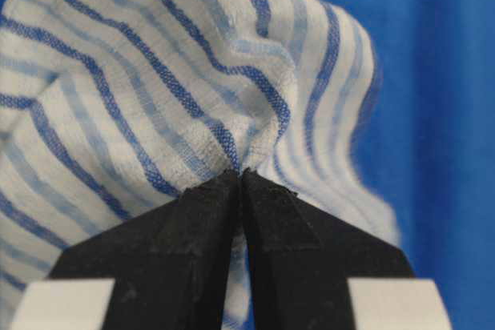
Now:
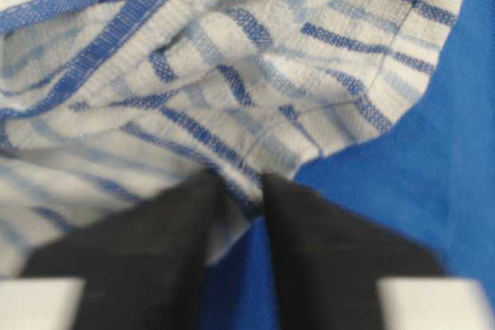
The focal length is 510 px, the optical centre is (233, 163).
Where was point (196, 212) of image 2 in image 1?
on the gripper
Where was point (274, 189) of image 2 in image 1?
on the gripper
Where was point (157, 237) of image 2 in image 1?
on the gripper
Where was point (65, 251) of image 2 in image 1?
on the gripper
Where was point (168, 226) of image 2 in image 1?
on the gripper
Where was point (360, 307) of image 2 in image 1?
on the gripper
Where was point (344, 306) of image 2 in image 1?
on the gripper
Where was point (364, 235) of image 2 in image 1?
on the gripper
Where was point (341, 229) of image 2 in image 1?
on the gripper
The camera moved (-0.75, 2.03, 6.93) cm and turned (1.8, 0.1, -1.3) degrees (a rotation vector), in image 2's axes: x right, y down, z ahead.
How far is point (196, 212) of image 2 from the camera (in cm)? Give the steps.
Match in image 1: it moves with the camera, so can't triangulate
Depth by eye ≈ 12.5 cm
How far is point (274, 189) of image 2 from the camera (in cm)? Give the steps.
Match in image 1: it moves with the camera, so can't triangulate
Depth by eye ≈ 13.9 cm
